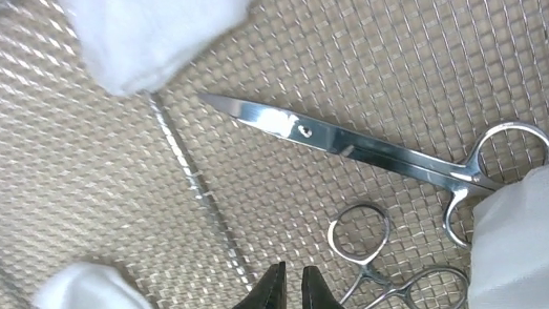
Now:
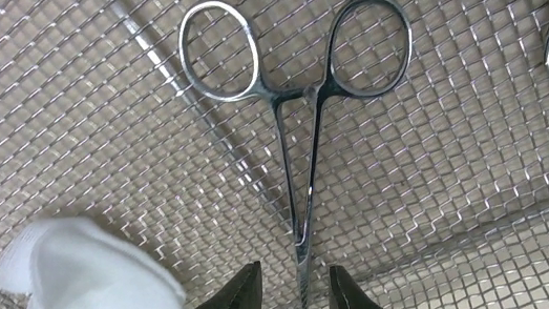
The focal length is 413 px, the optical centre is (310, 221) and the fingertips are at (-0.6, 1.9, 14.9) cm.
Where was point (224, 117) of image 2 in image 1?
[225, 218]
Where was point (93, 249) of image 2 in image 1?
[113, 292]
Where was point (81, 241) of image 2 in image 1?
[105, 284]
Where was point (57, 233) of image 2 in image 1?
[90, 274]
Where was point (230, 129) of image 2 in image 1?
[228, 227]
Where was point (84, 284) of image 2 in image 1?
out of view
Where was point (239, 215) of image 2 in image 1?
[224, 290]
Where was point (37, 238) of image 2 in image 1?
[75, 275]
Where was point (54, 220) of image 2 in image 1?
[91, 264]
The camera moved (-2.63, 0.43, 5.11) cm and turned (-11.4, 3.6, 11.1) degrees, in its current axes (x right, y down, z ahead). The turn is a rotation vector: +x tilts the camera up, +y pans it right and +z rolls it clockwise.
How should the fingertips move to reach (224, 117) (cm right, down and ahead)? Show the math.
Match in image 1: (225, 218)
Lens distortion: small
Corrected for the turn = (225, 218) rotated by (11.4, -3.6, -11.1) degrees = (189, 154)
Disparity in y = 154 − 117 = 37 px
Pixels from centre = 154 − 221 = -67 px
Depth = (focal length × move down − pixels from centre × move ahead) ÷ disparity = (413 × 0.43 − (-67) × 5.11) ÷ 37 = (177.59 − (-342.37)) ÷ 37 = 519.96 ÷ 37 = 14.1 cm
Right of the camera = (x − centre x) × depth ÷ focal length = (224 − 310) × 14.1 ÷ 413 = -2.9 cm
Down from the camera = (y − centre y) × depth ÷ focal length = (117 − 221) × 14.1 ÷ 413 = -3.6 cm
Offset = (right, down, depth) − fingertips = (-2.9, -3.6, 14.1) − (-0.6, 1.9, 14.9) = (-2.3, -5.5, -0.8) cm
Would the fingertips close on that exact spot? no
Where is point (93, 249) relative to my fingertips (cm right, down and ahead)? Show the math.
Match in image 1: (113, 292)
Lens distortion: small
Corrected for the turn = (113, 292) rotated by (11.4, -3.6, -11.1) degrees = (95, 250)
Disparity in x = 95 − 93 = 2 px, too small to triangulate
Depth by eye ≈ 15.9 cm
Right of the camera = (x − centre x) × depth ÷ focal length = (93 − 310) × 15.9 ÷ 413 = -8.4 cm
Down from the camera = (y − centre y) × depth ÷ focal length = (249 − 221) × 15.9 ÷ 413 = 1.1 cm
Offset = (right, down, depth) − fingertips = (-8.4, 1.1, 15.9) − (-0.6, 1.9, 14.9) = (-7.8, -0.8, 1.0) cm
Would the fingertips close on that exact spot? no
